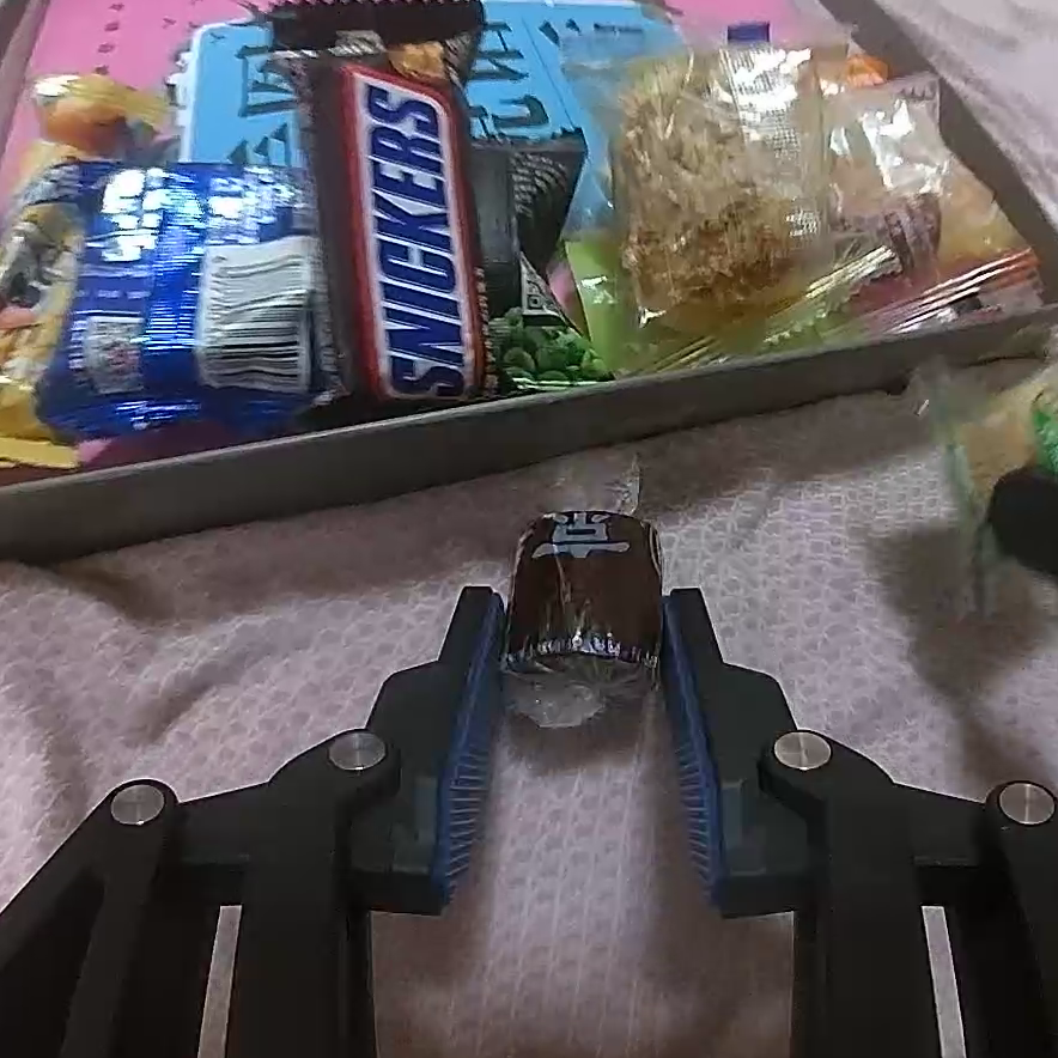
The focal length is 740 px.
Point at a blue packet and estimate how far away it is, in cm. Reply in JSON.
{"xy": [183, 308], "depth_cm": 11.8}
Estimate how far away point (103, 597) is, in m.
0.11
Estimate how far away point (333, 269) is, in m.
0.11
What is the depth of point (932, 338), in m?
0.15
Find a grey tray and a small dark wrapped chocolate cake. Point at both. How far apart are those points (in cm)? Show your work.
Grey tray: pixel (244, 460), depth ~ 10.6 cm
Small dark wrapped chocolate cake: pixel (584, 595), depth ~ 11.4 cm
Gap across the image ~ 5.7 cm
Depth gap = 11.4 - 10.6 = 0.8 cm
Distance = sqrt(gap across the image**2 + depth gap**2) = sqrt(5.7**2 + 0.8**2) = 5.8 cm
